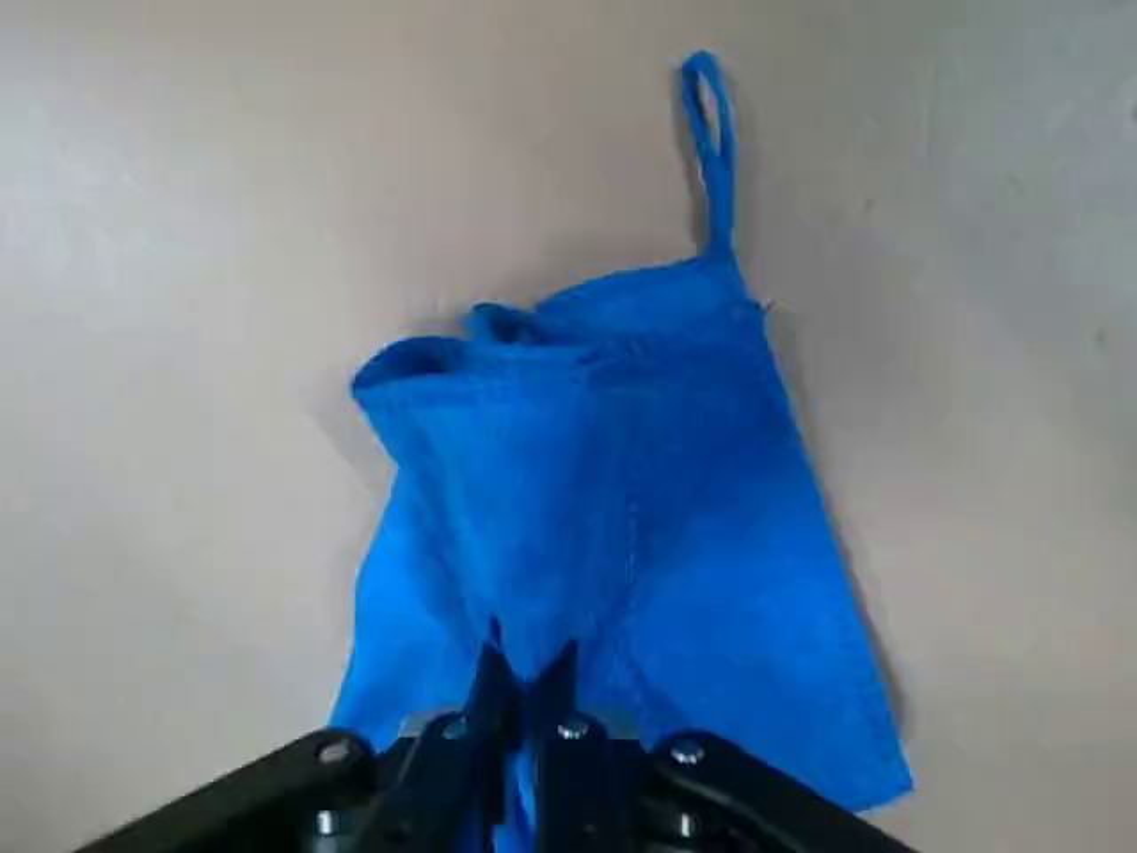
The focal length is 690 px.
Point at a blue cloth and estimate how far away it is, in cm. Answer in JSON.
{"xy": [606, 489], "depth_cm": 13.7}
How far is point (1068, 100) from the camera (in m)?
0.151
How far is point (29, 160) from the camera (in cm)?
18.2
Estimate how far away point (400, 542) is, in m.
0.153
